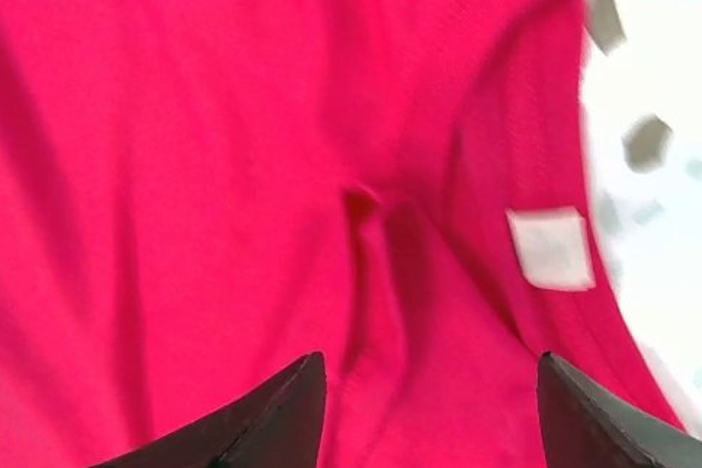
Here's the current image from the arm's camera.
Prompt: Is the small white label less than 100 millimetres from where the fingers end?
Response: yes

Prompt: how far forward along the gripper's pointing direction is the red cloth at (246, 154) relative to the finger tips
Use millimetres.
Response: 98

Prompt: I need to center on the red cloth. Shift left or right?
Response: left

